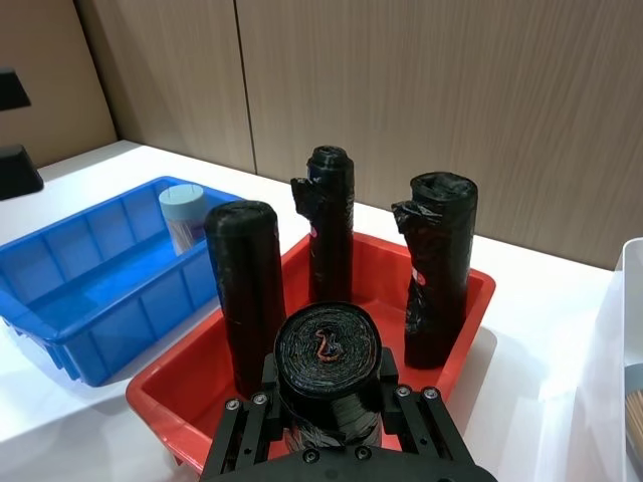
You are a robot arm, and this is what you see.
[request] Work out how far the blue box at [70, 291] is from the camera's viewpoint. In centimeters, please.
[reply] About 42.7 centimeters
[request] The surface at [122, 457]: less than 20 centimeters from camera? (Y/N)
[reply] N
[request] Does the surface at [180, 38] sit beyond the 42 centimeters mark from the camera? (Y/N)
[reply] Y
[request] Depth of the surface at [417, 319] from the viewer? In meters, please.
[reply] About 0.316 meters
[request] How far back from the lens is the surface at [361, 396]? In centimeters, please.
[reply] About 13.1 centimeters
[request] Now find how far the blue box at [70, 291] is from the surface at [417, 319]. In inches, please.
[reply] About 14.4 inches
